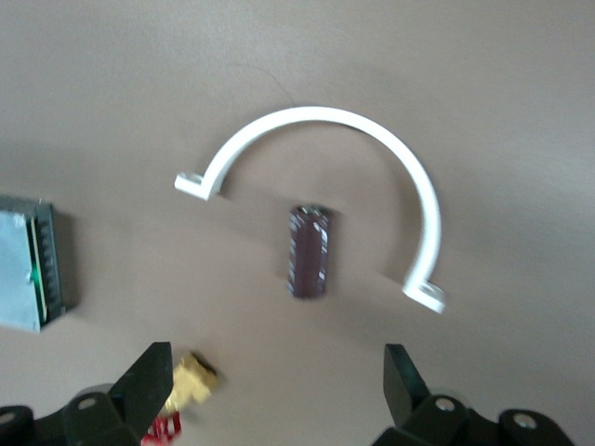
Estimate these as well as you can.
> What's the camera depth reading for the surface at (371, 263), in cm? No need to be exact.
Approx. 26 cm
> Need depth of the white curved clip located at (379, 135) from the camera. (Unit: cm) No need to be exact.
Approx. 22 cm
> Figure out whether the surface at (189, 367) or the surface at (329, 222) is nearer the camera.
The surface at (329, 222)
> If I'm looking through this camera, how far away is the dark capacitor located at (307, 252), in cm? No need to be exact.
Approx. 24 cm
> How far does the surface at (234, 242) lie from the point of view of this shot, in cm? No need to be exact.
Approx. 28 cm
> Need depth of the surface at (403, 337) from the camera. (Unit: cm) No need to be exact.
Approx. 28 cm
> How far from the camera would you say the surface at (202, 170) is, in cm? No need to be exact.
Approx. 26 cm
> Would the surface at (564, 274) be more than 10 cm from the camera in this shot?
Yes
